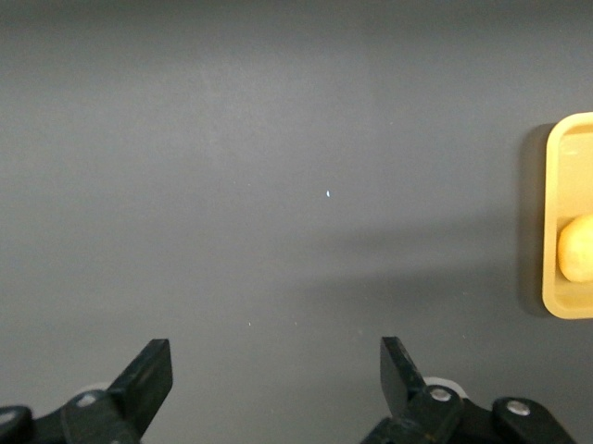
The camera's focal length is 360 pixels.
[request] Need to align with the potato: what's my horizontal and vertical correction?
[reply] Right by 349mm, up by 18mm
[request] Need depth of the potato from the camera.
[reply] 436mm
